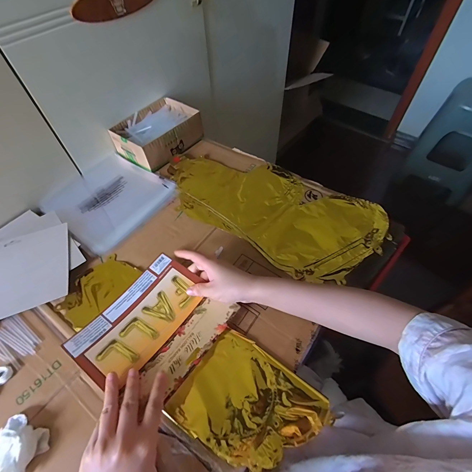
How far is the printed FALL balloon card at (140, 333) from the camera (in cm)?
38.6
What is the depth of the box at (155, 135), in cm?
64.7
